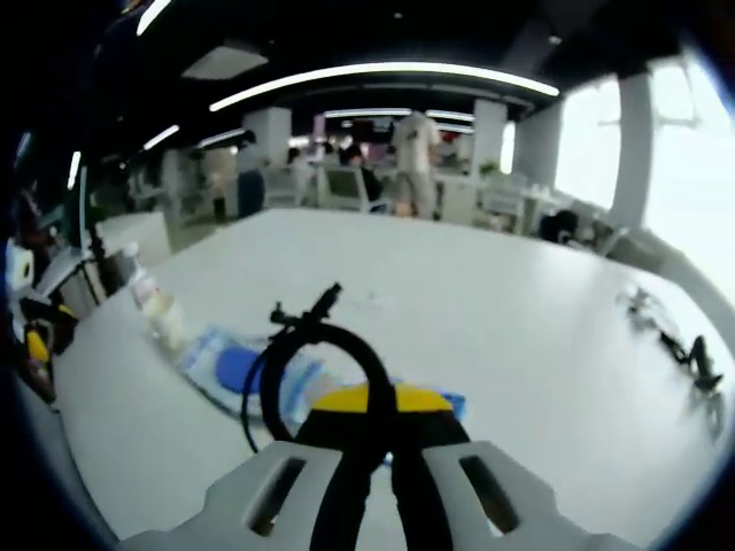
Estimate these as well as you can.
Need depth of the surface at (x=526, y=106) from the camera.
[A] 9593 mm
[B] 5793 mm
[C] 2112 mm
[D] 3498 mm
[D] 3498 mm
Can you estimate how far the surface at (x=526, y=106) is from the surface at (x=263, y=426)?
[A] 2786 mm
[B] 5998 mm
[B] 5998 mm
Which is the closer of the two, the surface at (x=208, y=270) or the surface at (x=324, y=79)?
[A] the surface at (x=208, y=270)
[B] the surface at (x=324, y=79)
[A] the surface at (x=208, y=270)
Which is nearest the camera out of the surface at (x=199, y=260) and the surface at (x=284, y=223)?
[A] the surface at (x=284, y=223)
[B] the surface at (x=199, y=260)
[B] the surface at (x=199, y=260)
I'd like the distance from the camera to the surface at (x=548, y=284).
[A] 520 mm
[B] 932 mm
[A] 520 mm
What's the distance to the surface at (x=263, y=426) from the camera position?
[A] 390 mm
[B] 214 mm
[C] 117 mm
[B] 214 mm
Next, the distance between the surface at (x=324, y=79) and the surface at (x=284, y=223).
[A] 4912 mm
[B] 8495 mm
[A] 4912 mm
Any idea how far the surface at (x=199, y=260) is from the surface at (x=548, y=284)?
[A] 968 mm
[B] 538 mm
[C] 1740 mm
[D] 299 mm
[A] 968 mm
